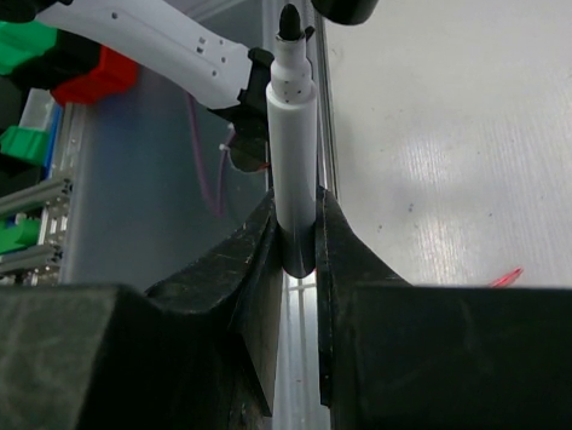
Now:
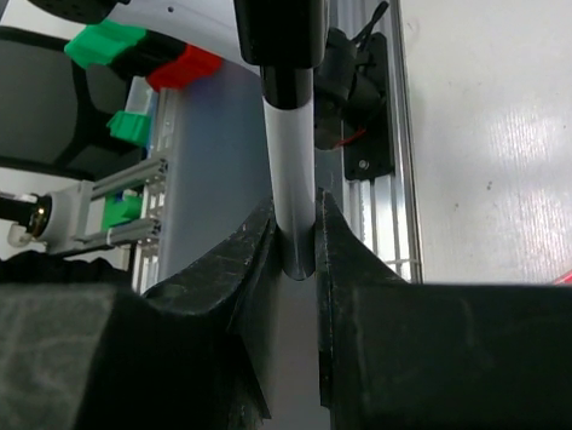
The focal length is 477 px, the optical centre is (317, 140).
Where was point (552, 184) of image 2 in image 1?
[467, 206]
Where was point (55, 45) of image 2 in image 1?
out of view
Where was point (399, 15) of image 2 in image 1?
[324, 41]
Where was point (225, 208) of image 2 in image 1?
[138, 232]
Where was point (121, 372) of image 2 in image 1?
on the gripper
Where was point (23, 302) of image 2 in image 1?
on the gripper
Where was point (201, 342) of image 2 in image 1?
on the gripper
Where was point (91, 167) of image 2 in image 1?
out of view
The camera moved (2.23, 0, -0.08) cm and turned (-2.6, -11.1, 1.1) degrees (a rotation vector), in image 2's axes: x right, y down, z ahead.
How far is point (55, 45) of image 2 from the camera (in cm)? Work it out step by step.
In image 1: out of view, so can't triangulate
Depth by eye ≈ 142.3 cm
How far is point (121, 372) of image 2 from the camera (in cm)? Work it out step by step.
In image 1: it moves with the camera, so can't triangulate
Depth by eye ≈ 3.1 cm
